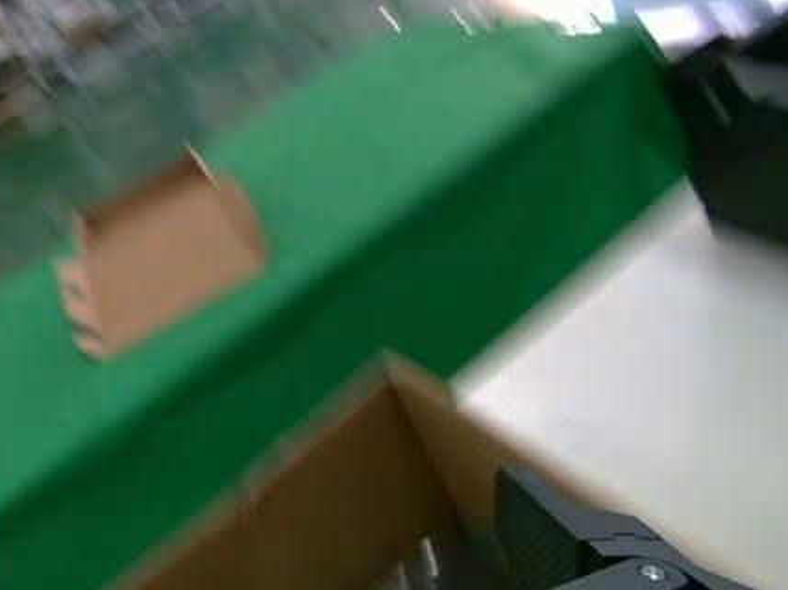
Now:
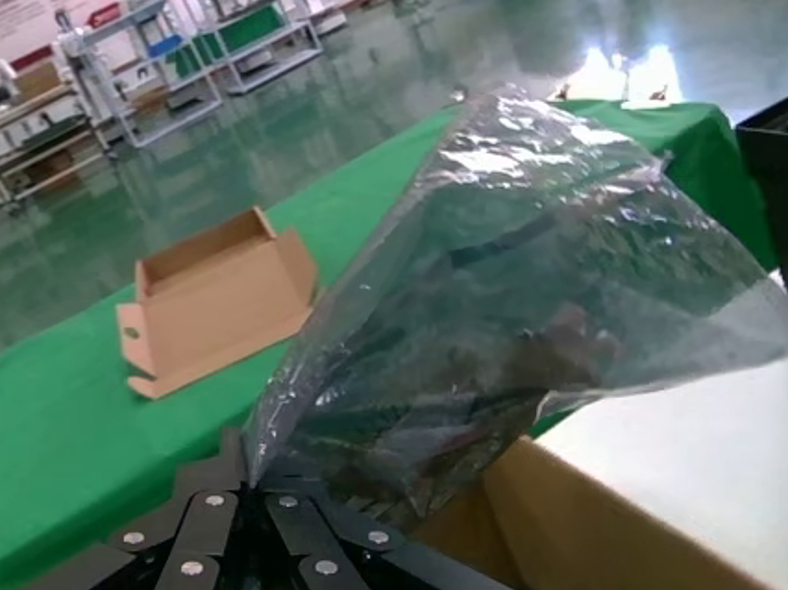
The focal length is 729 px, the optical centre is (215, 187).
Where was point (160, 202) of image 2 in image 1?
[105, 140]
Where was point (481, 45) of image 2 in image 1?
out of view
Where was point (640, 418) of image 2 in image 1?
[571, 354]
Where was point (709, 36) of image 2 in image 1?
out of view
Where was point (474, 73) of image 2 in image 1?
out of view
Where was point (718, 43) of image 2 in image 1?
out of view
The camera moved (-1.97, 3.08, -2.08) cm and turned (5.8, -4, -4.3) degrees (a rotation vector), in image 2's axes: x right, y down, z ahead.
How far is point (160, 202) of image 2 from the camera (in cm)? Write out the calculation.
Match in image 1: (105, 140)
Lens distortion: small
With the camera's turn undone = (105, 140) rotated by (-5.8, 4, 4.3) degrees = (158, 208)
Parallax in y = 208 - 202 = 6 px, too small to triangulate
Depth ≈ 499.6 cm
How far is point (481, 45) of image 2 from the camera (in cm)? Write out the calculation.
Match in image 1: out of view, so can't triangulate
Depth ≈ 508.8 cm
